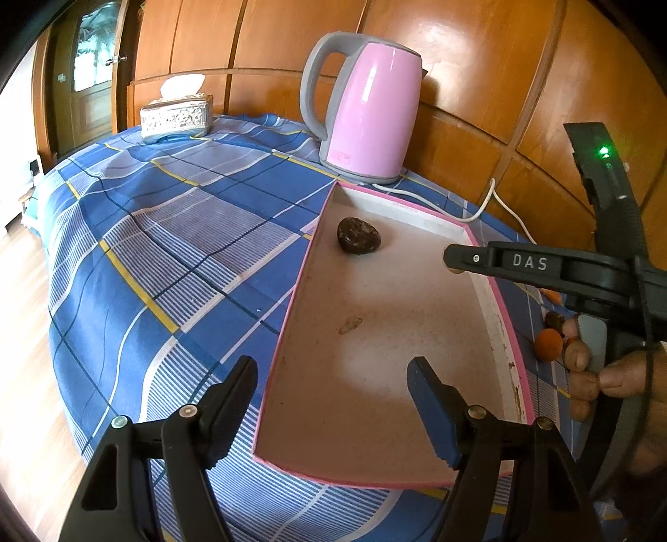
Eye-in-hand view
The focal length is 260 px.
Estimate the camera's range to point <357, 197>. [centimetres] 30.2 centimetres
does point <277, 162> sit closer to the lens than point <274, 99> does
True or false? true
Which sits further from the lens, point <217, 114> or point <280, 159>? point <217, 114>
